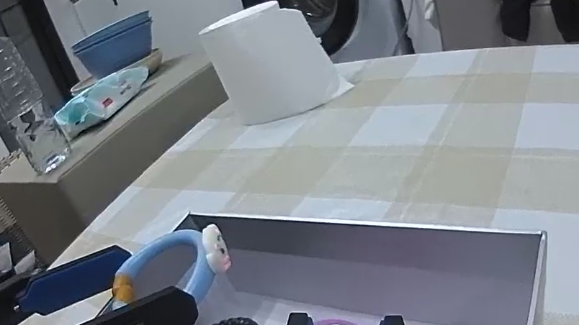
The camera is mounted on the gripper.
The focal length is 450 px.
1. The grey box at pixel (467, 290) is how far from the camera? No need to be exact. Say it as you would aloud.
Eighteen centimetres
2. What's the actual width across the white paper roll? No need to be exact. Say it as you would aloud.
Twelve centimetres
3. Between the white paper roll at pixel (271, 63) and the grey box at pixel (467, 290), how far is it? No need to be exact. Say it as you would aloud.
Thirty-five centimetres
4. Distance of the white paper roll from the lens? No need to be exact. Say it as you would aloud.
Forty-five centimetres
